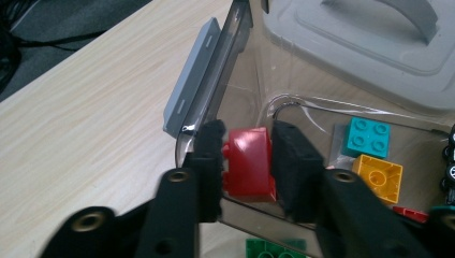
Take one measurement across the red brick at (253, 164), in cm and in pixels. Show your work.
Real size ≈ 1.8 cm
Opposite edges: (229, 165), (271, 164)
Size in the image = √((271 − 229)² + (165 − 164)²) = 42 px
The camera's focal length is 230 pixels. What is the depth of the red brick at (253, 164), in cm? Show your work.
Depth = focal length × real size / size in the image = 230 × 1.8 / 42 = 9.9 cm
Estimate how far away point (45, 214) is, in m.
0.26
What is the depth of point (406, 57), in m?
0.25
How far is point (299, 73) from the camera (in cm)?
26.9
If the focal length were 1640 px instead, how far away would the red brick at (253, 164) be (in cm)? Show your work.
Depth = focal length × real size / size in the image = 1640 × 1.8 / 42 = 70.3 cm
